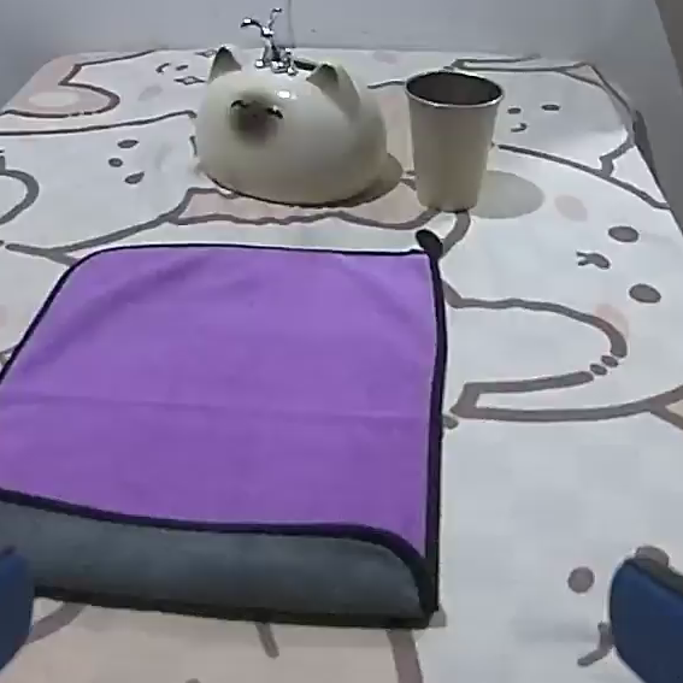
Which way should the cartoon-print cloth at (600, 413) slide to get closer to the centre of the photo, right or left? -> left
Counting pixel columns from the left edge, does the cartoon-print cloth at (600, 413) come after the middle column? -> yes
